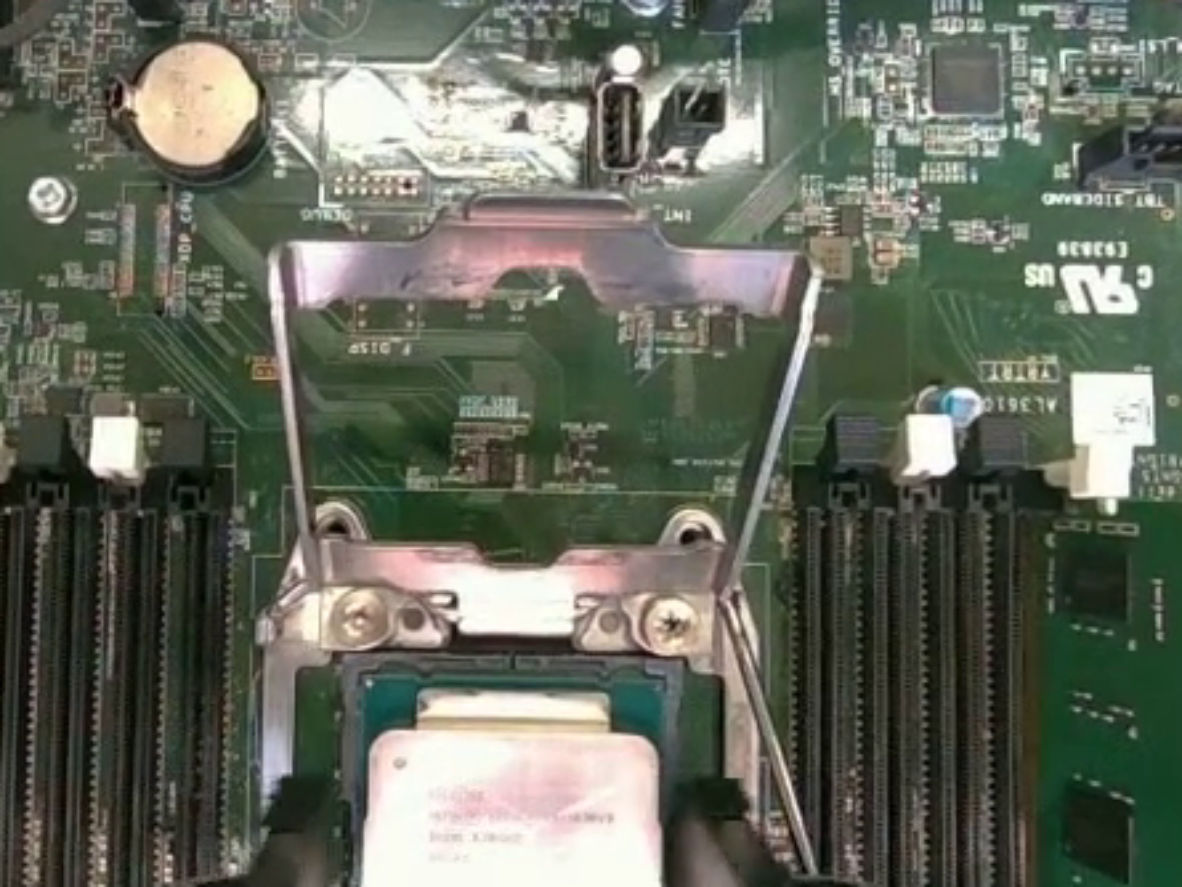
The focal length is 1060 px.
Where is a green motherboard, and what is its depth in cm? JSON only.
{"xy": [930, 290], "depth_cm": 16.6}
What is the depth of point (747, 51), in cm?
16.9
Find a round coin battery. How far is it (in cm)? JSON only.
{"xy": [195, 110], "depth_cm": 16.3}
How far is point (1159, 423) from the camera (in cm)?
16.4
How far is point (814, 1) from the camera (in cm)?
16.9
